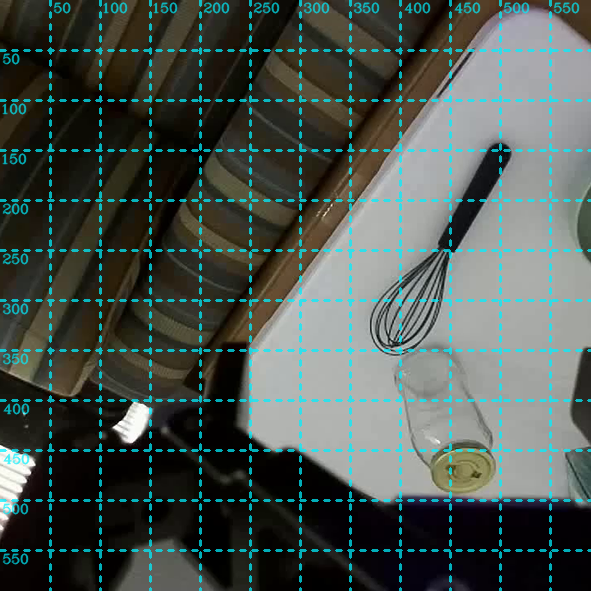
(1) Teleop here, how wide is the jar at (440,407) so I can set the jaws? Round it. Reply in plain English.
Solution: To fit around the jar at (440,407), the fingers should spread 3 inches.
